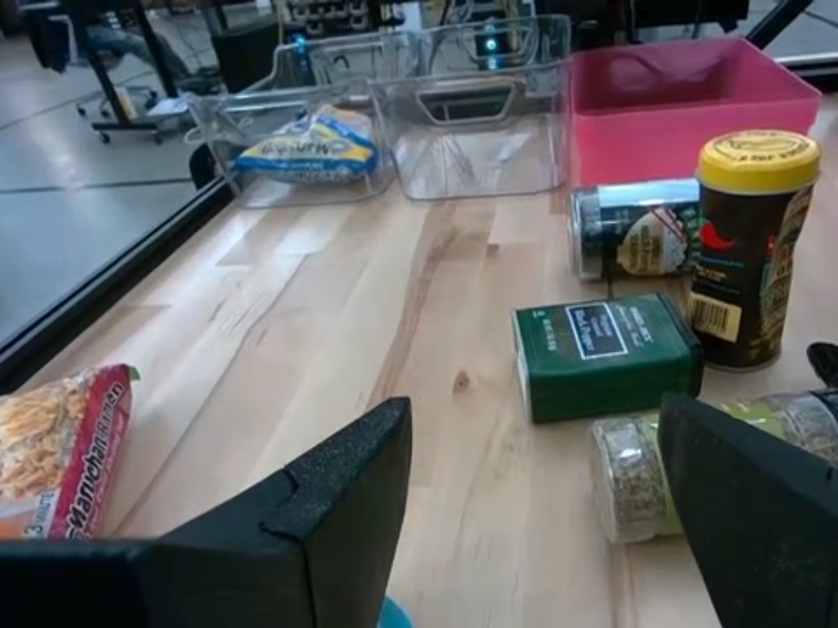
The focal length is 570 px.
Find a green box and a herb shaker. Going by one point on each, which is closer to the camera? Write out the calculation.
Green box: pixel (610, 351), depth: about 26.0 cm
Herb shaker: pixel (835, 421), depth: about 19.6 cm
Compare the depths: 19.6 < 26.0
Answer: herb shaker
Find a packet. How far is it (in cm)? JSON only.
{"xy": [20, 452], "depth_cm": 23.1}
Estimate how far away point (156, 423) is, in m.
0.302
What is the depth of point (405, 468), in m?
0.098
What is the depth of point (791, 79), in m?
0.466
